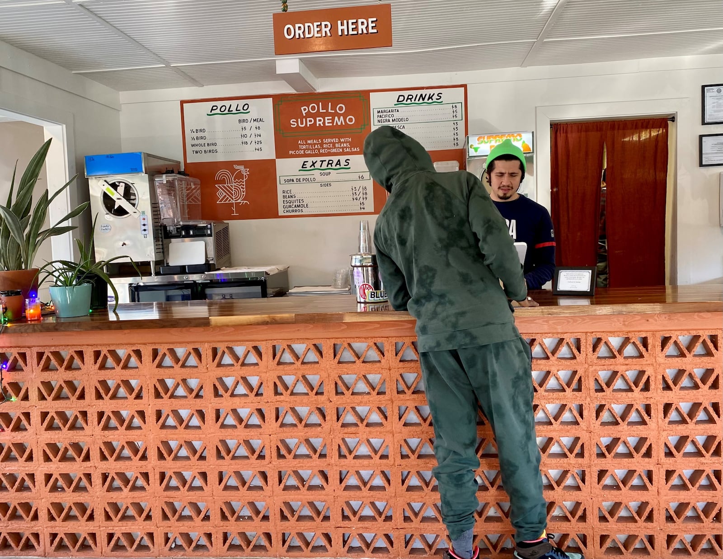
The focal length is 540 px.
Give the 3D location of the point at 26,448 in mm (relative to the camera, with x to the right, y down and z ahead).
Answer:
(-1513, 761, 2441)

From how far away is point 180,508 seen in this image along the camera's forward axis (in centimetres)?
230

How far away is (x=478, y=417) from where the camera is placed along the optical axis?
214 cm

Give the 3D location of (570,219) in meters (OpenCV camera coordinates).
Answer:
(1.99, -0.57, 5.15)

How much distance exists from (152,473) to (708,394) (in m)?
2.26

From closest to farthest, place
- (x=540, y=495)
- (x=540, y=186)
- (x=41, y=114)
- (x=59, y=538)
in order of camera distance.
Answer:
(x=540, y=495)
(x=59, y=538)
(x=41, y=114)
(x=540, y=186)

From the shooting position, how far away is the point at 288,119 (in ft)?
16.9

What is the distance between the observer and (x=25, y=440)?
2.37 meters

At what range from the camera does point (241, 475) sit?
7.63ft

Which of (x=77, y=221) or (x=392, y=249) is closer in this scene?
(x=392, y=249)

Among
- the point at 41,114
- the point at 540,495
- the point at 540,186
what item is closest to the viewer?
the point at 540,495

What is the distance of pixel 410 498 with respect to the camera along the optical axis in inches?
86.4

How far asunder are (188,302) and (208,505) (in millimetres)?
1132

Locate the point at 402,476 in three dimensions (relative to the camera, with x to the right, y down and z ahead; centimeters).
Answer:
(17, 81, 222)

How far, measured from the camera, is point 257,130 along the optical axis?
519cm

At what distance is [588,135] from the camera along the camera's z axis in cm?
506

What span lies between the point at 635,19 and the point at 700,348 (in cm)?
291

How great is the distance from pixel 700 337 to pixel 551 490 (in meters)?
0.83

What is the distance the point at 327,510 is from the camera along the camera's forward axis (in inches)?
88.9

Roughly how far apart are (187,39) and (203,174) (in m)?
1.49

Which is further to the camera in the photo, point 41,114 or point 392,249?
point 41,114

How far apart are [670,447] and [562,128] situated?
3690 millimetres

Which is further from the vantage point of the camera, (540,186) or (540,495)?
(540,186)
